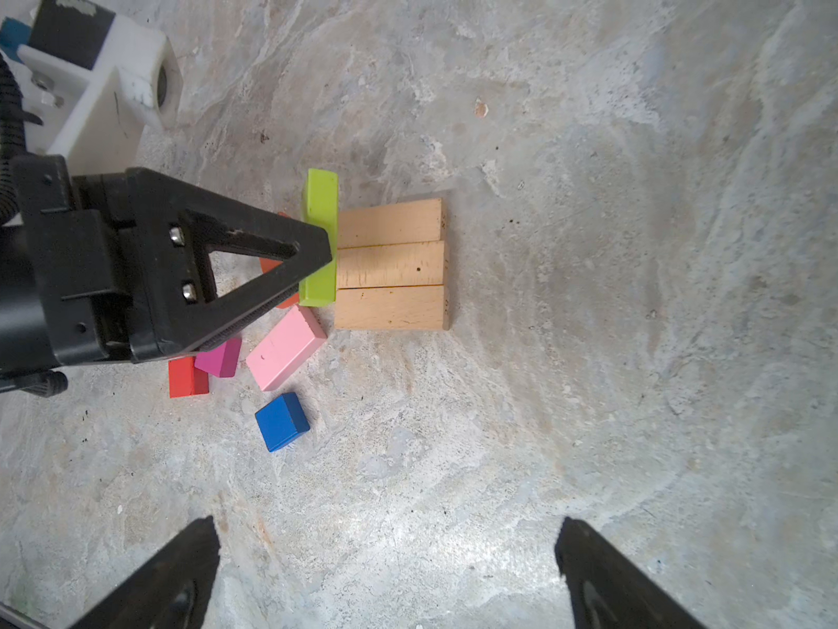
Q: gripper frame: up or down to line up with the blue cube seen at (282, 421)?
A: Down.
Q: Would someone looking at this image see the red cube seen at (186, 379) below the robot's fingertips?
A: No.
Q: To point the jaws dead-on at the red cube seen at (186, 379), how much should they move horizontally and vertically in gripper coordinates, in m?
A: 0.161 meters to the left, 0.070 meters down.
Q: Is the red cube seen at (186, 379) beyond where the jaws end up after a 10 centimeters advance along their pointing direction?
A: Yes.
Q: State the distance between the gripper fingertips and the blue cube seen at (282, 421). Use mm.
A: Approx. 172 millimeters.
